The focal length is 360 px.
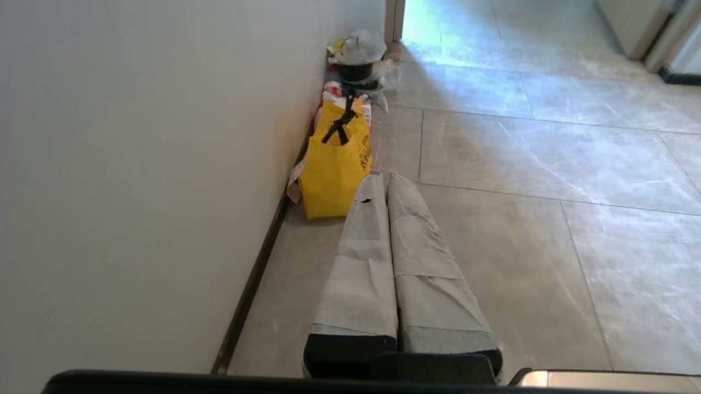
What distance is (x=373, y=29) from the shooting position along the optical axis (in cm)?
153.2

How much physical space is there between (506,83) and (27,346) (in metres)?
1.632

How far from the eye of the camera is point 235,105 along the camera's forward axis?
2.132 ft

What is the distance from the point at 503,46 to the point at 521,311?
4.707ft

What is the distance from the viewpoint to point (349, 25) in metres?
1.541

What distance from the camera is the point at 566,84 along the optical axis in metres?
1.490

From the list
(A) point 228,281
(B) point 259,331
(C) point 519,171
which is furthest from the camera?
(C) point 519,171

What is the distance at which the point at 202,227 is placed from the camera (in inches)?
23.17

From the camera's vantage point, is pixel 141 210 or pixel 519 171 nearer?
pixel 141 210

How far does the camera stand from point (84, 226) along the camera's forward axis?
36.1 cm

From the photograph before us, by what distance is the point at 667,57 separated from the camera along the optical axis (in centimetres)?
149.3

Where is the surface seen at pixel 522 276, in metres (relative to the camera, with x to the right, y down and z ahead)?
(0.420, 0.180, 0.864)

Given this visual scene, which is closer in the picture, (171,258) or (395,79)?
(171,258)

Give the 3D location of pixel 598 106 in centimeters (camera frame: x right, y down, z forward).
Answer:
(96.8, -37.3, 137.3)

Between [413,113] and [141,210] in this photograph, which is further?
[413,113]

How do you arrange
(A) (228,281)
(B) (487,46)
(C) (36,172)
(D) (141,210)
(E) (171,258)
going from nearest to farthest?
(C) (36,172) < (D) (141,210) < (E) (171,258) < (A) (228,281) < (B) (487,46)

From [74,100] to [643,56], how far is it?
2.115 m

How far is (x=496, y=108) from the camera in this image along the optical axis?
1365mm

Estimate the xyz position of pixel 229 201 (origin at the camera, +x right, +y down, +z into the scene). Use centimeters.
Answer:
(-23.1, -0.2, 67.7)

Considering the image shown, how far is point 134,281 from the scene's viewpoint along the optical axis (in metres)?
0.445

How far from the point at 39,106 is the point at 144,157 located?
0.448ft

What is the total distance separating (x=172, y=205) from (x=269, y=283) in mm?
399

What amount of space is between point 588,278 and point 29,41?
1065mm
